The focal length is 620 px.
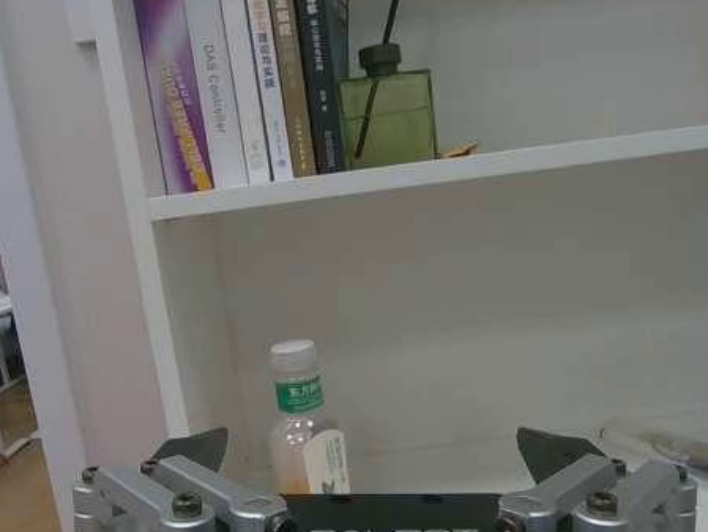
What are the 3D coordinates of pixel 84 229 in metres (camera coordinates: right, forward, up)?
(-0.324, 0.739, 0.043)

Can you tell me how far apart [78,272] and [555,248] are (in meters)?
0.577

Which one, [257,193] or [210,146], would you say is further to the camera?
[210,146]

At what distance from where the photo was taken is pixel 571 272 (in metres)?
0.753

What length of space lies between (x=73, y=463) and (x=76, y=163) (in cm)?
37.4

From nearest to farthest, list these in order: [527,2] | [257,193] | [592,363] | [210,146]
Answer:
[257,193] < [210,146] < [527,2] < [592,363]

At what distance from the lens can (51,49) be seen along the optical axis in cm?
71.4

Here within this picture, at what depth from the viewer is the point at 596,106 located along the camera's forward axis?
73.0 centimetres

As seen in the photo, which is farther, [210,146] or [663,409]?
[663,409]

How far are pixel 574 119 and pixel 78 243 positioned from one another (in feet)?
1.984

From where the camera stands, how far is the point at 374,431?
0.770 m

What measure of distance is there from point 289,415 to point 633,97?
53.5cm

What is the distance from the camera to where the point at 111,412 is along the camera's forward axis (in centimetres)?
76.6

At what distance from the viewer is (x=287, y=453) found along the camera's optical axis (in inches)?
20.91

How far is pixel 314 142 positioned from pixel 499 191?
283 millimetres

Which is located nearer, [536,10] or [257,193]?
[257,193]

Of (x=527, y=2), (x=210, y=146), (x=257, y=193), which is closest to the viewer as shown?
(x=257, y=193)

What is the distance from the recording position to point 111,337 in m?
0.755

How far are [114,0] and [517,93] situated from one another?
446 millimetres

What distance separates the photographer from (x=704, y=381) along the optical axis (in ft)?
2.538

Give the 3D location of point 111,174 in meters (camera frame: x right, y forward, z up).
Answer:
(-0.287, 0.732, 0.107)

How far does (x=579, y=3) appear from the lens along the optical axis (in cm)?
71.6

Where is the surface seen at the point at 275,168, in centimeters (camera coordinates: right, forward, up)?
(-6.9, 54.5, 8.4)
